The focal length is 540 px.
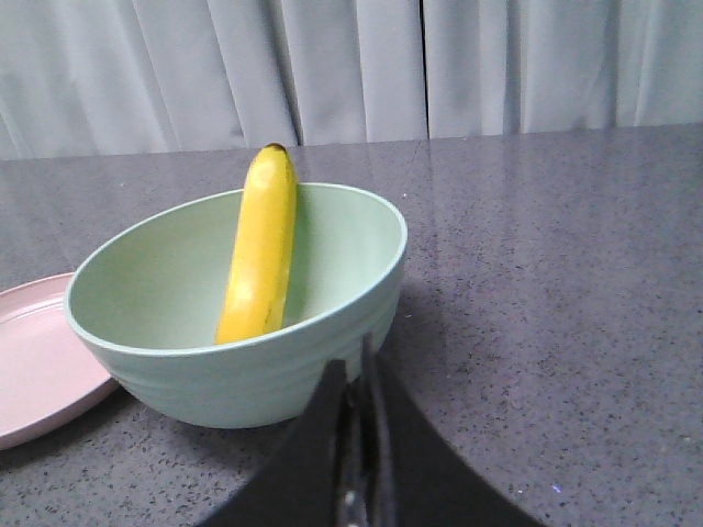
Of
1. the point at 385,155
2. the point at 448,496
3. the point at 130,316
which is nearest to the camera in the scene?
the point at 448,496

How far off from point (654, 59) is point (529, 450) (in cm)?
57.5

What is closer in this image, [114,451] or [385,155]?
[114,451]

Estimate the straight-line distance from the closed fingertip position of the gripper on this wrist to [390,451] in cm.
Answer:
4.0

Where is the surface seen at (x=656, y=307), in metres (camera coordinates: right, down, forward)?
(0.213, 0.039, 0.377)

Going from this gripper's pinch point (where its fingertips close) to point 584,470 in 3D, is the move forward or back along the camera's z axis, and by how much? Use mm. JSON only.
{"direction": "forward", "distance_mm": 157}

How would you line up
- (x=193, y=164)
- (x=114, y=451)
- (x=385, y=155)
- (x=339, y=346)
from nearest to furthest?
1. (x=339, y=346)
2. (x=114, y=451)
3. (x=385, y=155)
4. (x=193, y=164)

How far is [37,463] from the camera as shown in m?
0.324

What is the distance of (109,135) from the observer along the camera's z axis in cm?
89.8

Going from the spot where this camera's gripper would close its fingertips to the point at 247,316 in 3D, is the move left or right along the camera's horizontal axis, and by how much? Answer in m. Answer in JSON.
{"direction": "left", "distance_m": 0.066}

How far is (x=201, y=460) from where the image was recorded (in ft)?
1.018

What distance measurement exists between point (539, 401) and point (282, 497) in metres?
0.282

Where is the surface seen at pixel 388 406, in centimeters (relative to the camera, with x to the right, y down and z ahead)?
(0.7, 2.6, 9.0)

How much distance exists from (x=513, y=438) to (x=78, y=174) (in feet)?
2.542

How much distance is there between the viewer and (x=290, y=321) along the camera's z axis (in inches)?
15.66

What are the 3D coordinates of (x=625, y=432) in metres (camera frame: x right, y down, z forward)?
(0.147, 0.096, 0.290)

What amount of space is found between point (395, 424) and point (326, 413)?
0.038 ft

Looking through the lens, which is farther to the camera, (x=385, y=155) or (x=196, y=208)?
(x=385, y=155)

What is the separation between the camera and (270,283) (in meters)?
0.355

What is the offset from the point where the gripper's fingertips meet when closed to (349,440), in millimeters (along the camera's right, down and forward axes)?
(-3, 0, -26)

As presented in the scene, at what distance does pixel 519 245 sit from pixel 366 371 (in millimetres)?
403

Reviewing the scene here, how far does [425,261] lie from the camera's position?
0.475 meters

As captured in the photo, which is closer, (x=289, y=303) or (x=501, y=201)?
(x=289, y=303)

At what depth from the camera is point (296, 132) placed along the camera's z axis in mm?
829

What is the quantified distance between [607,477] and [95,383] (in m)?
0.321

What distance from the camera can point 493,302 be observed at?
40.8 centimetres

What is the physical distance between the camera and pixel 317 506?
0.065 m
